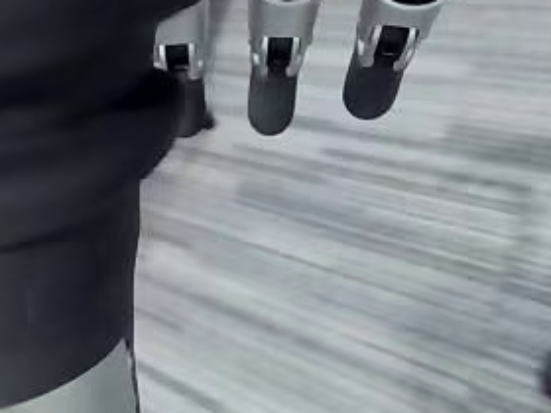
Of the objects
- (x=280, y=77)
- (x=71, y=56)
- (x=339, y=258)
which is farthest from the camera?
(x=339, y=258)

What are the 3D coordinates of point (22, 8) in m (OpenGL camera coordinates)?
(-0.020, 0.016, -0.047)

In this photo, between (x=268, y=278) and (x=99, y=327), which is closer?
(x=99, y=327)

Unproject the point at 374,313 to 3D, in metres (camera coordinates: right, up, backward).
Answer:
(0.101, -0.111, -0.627)

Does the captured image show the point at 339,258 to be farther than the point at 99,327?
Yes

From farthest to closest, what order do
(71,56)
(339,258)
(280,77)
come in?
(339,258)
(280,77)
(71,56)

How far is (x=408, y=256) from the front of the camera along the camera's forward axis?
62.2 centimetres

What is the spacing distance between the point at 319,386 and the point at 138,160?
61.3cm

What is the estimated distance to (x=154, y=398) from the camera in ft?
2.429

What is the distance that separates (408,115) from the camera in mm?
649

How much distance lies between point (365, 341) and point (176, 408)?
261 millimetres

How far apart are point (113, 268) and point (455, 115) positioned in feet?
1.980

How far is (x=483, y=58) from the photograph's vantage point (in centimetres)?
62.9

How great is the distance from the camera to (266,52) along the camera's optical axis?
0.179 m

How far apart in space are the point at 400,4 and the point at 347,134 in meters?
0.537

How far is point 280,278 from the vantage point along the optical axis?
684 millimetres

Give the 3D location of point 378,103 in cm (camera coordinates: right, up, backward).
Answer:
(3.2, 3.2, -19.4)

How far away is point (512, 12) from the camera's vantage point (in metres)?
0.624

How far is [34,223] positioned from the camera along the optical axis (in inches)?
2.13

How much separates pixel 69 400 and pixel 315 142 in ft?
2.094

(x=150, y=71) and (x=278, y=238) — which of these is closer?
(x=150, y=71)

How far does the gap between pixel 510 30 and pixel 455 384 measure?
34.7 centimetres

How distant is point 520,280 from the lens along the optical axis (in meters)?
0.576
